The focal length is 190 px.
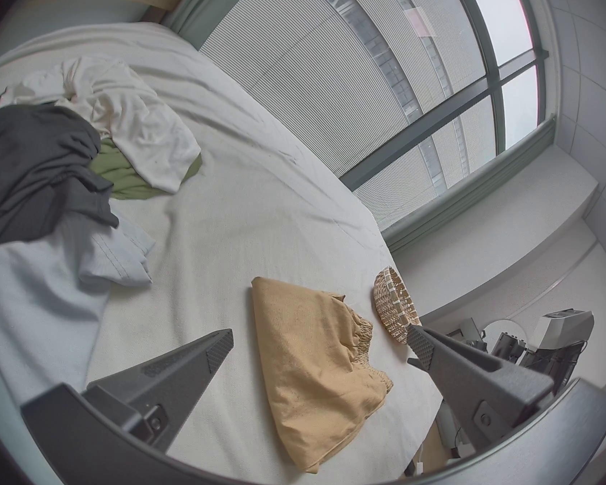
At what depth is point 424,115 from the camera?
3.444 feet

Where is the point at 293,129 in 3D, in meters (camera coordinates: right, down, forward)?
(-0.065, -0.717, 1.078)

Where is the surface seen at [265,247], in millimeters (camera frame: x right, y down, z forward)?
(-66, 8, 331)

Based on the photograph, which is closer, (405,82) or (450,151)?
(405,82)

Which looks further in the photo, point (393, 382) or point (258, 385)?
point (393, 382)

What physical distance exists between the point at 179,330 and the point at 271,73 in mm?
1218

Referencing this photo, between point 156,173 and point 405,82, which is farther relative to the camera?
point 405,82

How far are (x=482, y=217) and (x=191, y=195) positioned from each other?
2362 mm

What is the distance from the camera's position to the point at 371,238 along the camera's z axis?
3.314 feet

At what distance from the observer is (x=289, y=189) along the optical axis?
0.518 metres

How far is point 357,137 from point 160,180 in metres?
1.314

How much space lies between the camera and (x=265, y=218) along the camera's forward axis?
1.216 ft

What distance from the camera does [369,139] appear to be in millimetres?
1206

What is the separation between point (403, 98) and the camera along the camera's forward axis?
3.173 ft

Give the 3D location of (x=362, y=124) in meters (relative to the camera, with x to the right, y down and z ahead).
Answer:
(0.402, -0.818, 1.110)

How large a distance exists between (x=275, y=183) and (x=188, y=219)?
279 millimetres

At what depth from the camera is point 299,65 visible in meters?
0.794

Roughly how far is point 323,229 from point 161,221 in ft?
1.395

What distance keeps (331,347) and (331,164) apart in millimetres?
1302

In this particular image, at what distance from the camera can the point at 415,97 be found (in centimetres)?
95.6

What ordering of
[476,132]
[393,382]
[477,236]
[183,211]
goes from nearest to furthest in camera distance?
1. [183,211]
2. [393,382]
3. [476,132]
4. [477,236]

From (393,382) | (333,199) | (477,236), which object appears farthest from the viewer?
(477,236)

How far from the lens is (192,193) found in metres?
0.262
